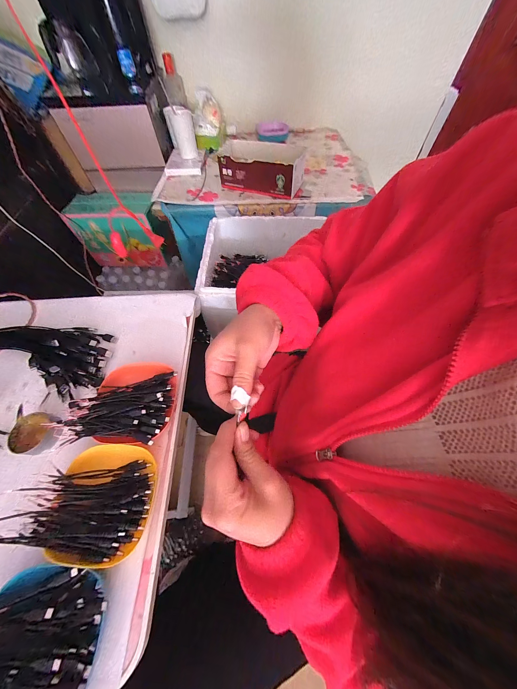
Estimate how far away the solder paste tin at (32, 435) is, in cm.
37.5
